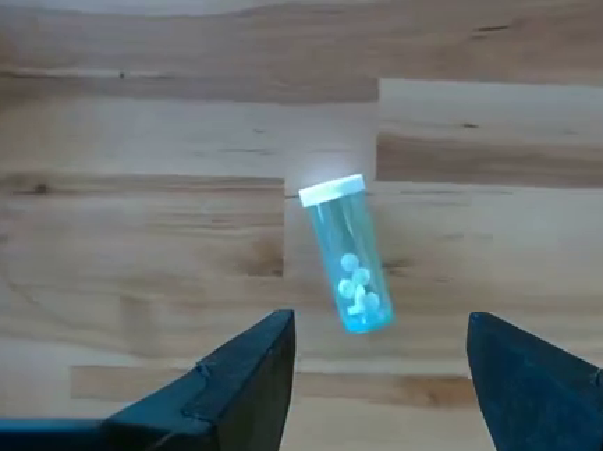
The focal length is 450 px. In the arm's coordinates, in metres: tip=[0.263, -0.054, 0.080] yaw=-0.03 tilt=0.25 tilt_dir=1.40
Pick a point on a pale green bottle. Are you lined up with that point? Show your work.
Pale green bottle: at (348, 256)
Where the gripper would land: (366, 281)
Error right in the image ~ -0.007 m
Error up in the image ~ 0.010 m
Image right, in the arm's axes = (cos(yaw), sin(yaw)) = (cos(-0.03), sin(-0.03)) = (1.000, -0.030)
Image up, in the arm's axes = (-sin(yaw), cos(yaw)) = (0.030, 1.000)
Move = error right * image right + error up * image up = -0.007 * (1.000, -0.030) + 0.010 * (0.030, 1.000) = (-0.007, 0.010) m
Target = tip + move = (0.263, -0.054) + (-0.007, 0.010) = (0.256, -0.044) m
Length of the move = sqrt((-0.007)**2 + 0.010**2) = 0.012 m
Lined up (within 0.02 m)? 0.012 < 0.02, so yes
